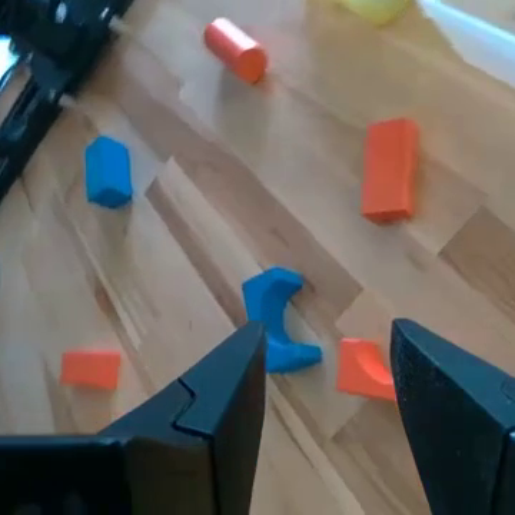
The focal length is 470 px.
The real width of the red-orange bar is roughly 3cm.
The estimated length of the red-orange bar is 7cm.
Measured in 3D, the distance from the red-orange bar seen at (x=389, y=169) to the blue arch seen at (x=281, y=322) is 12cm.
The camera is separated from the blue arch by 31cm.
